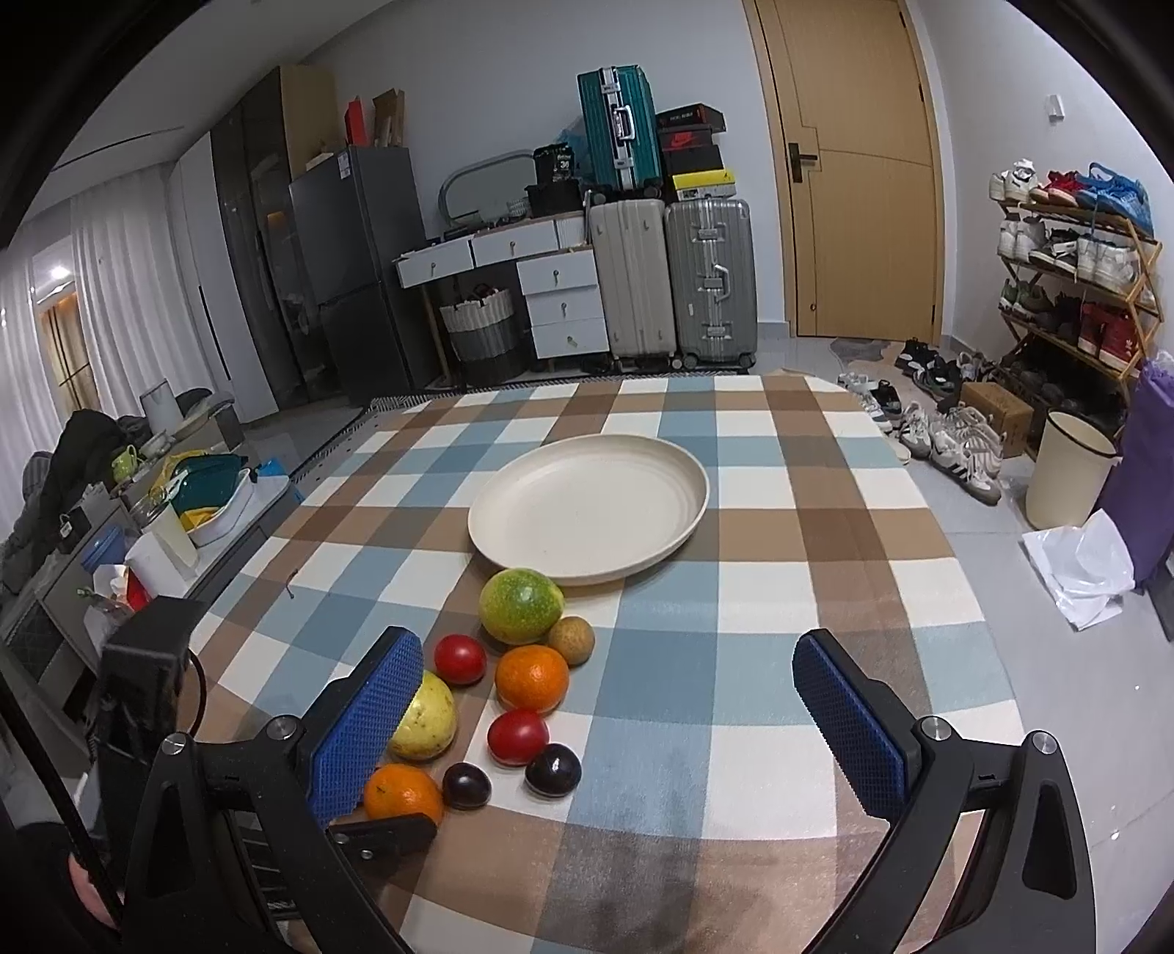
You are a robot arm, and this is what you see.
If someone dragged the orange at (532, 677) to the white plate at (596, 508), would that drag bring the object closer to the camera or farther from it?
[a] closer
[b] farther
b
i need to know: does the green fruit at (519, 604) go farther from the camera or closer to the camera when it's moved to the white plate at (596, 508)?
[a] closer
[b] farther
b
Is the orange at (532, 677) down or up from the white plate at (596, 508) as it appears in the image?
[a] up
[b] down
b
if the fingers only open to 3 centimeters, is the green fruit at (519, 604) too wide for them?
[a] Yes
[b] No
a
